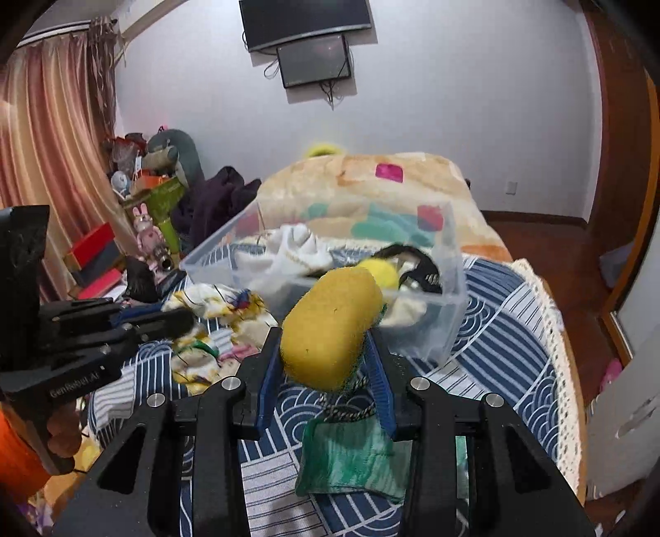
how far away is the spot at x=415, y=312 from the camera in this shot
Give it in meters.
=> The spot at x=415, y=312 sits about 0.157 meters away.
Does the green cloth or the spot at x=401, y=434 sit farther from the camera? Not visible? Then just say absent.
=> Probably the green cloth.
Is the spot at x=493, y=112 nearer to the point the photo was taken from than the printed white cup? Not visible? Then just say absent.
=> absent
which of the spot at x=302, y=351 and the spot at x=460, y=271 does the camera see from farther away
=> It would be the spot at x=460, y=271.
